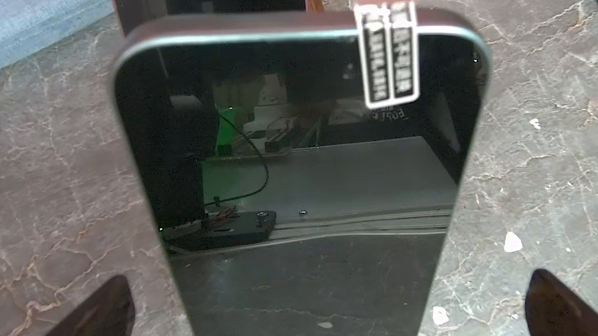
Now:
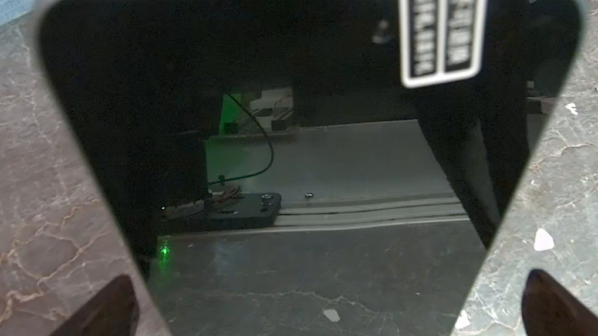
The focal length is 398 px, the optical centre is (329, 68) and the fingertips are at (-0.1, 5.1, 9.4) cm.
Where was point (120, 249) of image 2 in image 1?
[131, 261]
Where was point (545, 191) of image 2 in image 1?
[513, 198]
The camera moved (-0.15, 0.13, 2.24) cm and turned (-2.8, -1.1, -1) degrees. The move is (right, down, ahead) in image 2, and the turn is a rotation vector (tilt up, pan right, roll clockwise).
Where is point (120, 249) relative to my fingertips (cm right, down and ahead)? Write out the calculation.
In image 1: (131, 261)
Lens distortion: small
Without the rotation = (131, 261) rotated by (2.8, 1.1, 1) degrees = (142, 233)
Shift in x = 142 - 120 = 22 px
Pixels from centre = 142 - 329 = -187 px
Depth = (focal length * move right - pixels from centre * move ahead) / shift = (398 * (-0.15) - (-187) * 2.24) / 22 = (-59.7 - (-418.88)) / 22 = 359.18 / 22 = 16.3 cm
Right of the camera ≈ -8.6 cm
Down from the camera ≈ 6.9 cm
From the fingertips = (right, down, depth) - fingertips = (-8.6, 6.9, 16.3) - (-0.1, 5.1, 9.4) = (-8.5, 1.8, 6.9) cm
Between the fingers? no
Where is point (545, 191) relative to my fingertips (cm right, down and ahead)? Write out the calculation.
In image 1: (513, 198)
Lens distortion: small
Without the rotation = (513, 198) rotated by (2.8, 1.1, 1) degrees = (517, 181)
Shift in x = 517 - 545 = -28 px
Pixels from centre = 517 - 329 = 188 px
Depth = (focal length * move right - pixels from centre * move ahead) / shift = (398 * (-0.15) - 188 * 2.24) / (-28) = (-59.7 - 421.12) / (-28) = -480.82 / (-28) = 17.2 cm
Right of the camera ≈ 9.4 cm
Down from the camera ≈ 5.0 cm
From the fingertips = (right, down, depth) - fingertips = (9.4, 5.0, 17.2) - (-0.1, 5.1, 9.4) = (9.5, -0.1, 7.8) cm
Between the fingers? no
